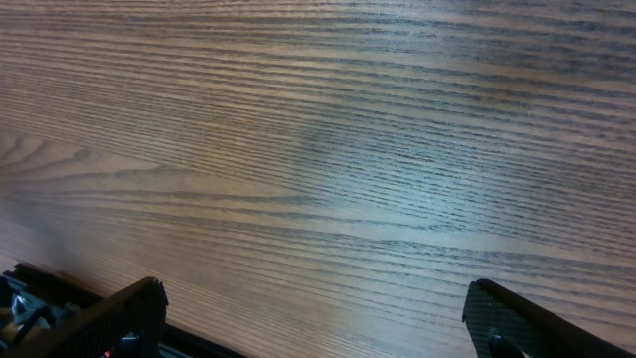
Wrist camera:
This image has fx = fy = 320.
With point column 634, row 110 as zero, what's the depth of point column 256, row 181, in m? Round it. 0.08
With point column 617, row 40 as zero, what's the depth of point column 305, row 237, in m? Round it. 0.10
What is the direct line distance between point column 119, row 104 and point column 634, row 110, in m? Round it. 0.25
Looking at this photo, is point column 119, row 104 farther from the camera than point column 83, row 210? Yes or no? No
Is point column 341, row 224 less than 0.3 meters away from where the picture was taken? Yes or no? Yes
How far does point column 256, row 181 sit from point column 341, row 224, in m? Round it. 0.06
